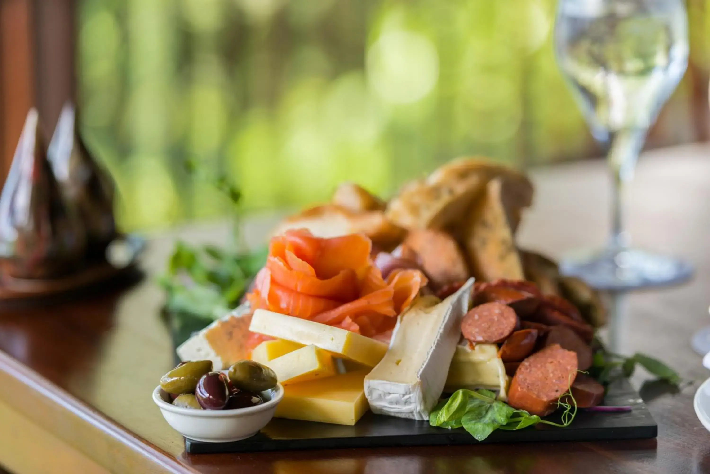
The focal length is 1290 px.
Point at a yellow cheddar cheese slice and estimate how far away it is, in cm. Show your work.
Location: (319, 336)
Endpoints: (252, 318), (384, 355)
Apparent size = √((384 - 252)² + (355 - 318)²) = 137 px
Physical size ≈ 8.1 cm
Distance from the camera = focal length × physical size / apparent size = 1290 × 8.1 / 137 = 76.3 cm
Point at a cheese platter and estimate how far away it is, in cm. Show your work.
Location: (413, 328)
Endpoints: (179, 346), (672, 371)
Apparent size = √((672 - 179)² + (371 - 346)²) = 494 px
Physical size ≈ 29.8 cm
Distance from the camera = focal length × physical size / apparent size = 1290 × 29.8 / 494 = 77.8 cm
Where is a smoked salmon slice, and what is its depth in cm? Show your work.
Location: (333, 283)
Endpoints: (260, 270), (414, 298)
Apparent size = √((414 - 260)² + (298 - 270)²) = 157 px
Physical size ≈ 9.6 cm
Distance from the camera = focal length × physical size / apparent size = 1290 × 9.6 / 157 = 78.9 cm
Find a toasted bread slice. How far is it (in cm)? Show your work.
Location: (454, 194)
Endpoints: (386, 211), (527, 178)
Apparent size = √((527 - 386)² + (211 - 178)²) = 145 px
Physical size ≈ 10.2 cm
Distance from the camera = focal length × physical size / apparent size = 1290 × 10.2 / 145 = 90.7 cm
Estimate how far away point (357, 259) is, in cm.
80.9
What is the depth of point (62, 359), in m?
0.885
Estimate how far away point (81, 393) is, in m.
0.813
